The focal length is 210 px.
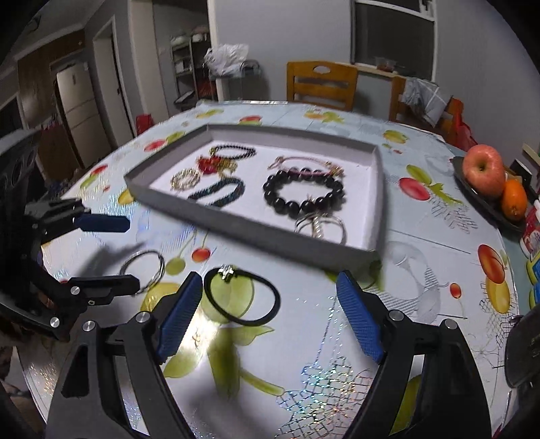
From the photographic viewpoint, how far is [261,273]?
16.3 cm

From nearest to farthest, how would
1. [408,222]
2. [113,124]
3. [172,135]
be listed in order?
[408,222], [172,135], [113,124]

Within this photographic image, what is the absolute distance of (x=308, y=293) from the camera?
14.7cm

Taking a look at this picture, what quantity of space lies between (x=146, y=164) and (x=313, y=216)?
24.2cm

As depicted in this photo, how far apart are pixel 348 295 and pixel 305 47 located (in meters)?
1.36

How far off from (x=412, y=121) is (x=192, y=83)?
2452mm

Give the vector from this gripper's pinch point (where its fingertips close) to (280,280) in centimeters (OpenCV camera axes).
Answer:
(0.9, 1.0, 2.8)

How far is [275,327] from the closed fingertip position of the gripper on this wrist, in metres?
0.04

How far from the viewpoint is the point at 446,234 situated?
0.578ft

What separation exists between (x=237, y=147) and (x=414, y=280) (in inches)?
12.13

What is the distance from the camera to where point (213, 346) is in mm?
120

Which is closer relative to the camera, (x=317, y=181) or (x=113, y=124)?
(x=317, y=181)

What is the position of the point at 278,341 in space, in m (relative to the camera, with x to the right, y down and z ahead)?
(0.007, 0.080, 0.122)

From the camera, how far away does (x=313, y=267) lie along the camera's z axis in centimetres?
16.4

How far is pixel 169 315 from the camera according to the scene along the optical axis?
7.5cm

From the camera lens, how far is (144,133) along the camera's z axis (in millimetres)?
474

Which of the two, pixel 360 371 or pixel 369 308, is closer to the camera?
pixel 369 308

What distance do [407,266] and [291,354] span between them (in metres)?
0.13

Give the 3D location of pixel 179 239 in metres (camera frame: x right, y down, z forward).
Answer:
(-0.088, 0.018, 0.193)

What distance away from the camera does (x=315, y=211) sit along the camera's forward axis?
0.645ft

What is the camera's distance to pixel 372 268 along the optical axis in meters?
0.16

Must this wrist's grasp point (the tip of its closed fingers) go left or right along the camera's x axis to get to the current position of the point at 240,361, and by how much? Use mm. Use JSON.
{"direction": "left", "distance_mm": 19}

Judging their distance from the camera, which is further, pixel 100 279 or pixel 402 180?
pixel 402 180

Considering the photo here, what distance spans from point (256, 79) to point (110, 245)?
4.639 ft

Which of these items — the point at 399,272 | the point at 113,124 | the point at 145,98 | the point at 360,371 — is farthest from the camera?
the point at 113,124

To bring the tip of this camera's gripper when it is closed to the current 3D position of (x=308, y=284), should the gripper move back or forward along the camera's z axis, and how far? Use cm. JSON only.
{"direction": "forward", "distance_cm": 2.4}

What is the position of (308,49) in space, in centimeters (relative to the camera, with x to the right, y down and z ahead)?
(24.7, -103.0, 90.7)
